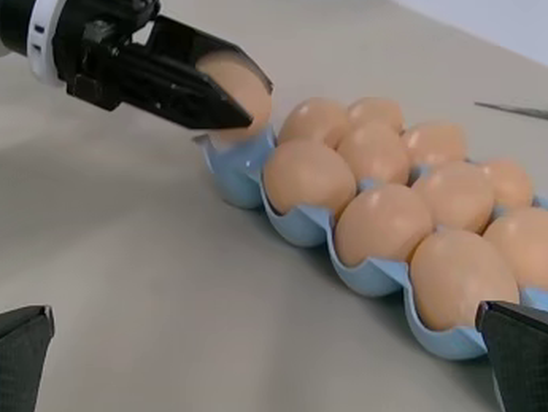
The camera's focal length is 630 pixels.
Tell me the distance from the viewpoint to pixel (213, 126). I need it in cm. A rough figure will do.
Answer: 33 cm.
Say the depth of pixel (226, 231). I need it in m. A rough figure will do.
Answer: 0.34 m.
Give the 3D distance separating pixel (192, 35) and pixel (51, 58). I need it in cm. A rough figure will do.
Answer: 8 cm.
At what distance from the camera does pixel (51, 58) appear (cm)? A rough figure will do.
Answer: 31 cm.
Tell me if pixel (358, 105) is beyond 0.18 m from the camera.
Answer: Yes.
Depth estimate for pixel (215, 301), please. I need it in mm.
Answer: 282 mm.
